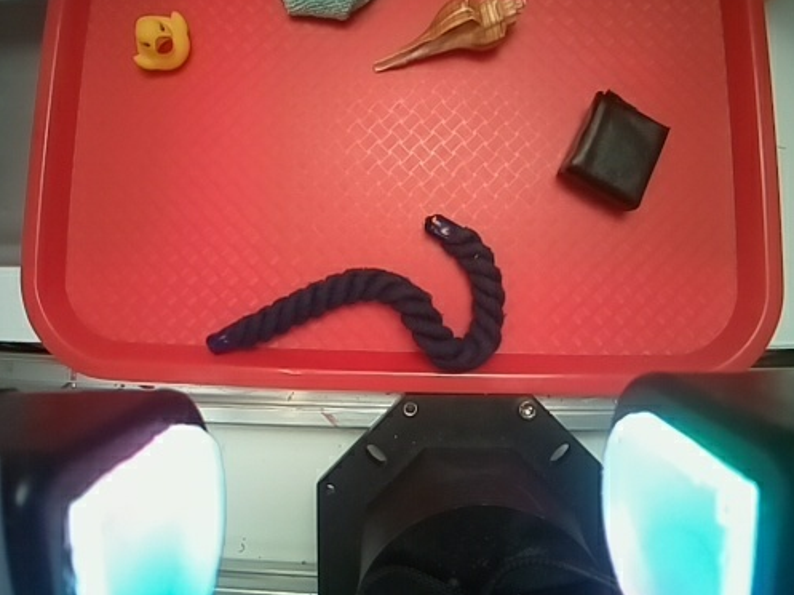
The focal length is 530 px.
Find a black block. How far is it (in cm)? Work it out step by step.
Location: (615, 149)
Endpoints: (595, 195), (636, 110)
Apparent size = √((636 - 595)² + (195 - 110)²) = 94 px
Real size ≈ 5.1 cm
Distance from the camera = focal length · real size / apparent size = 530 · 5.1 / 94 = 28.8 cm
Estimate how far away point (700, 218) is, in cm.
28.6
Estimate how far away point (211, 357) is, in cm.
28.2
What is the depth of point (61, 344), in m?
0.279
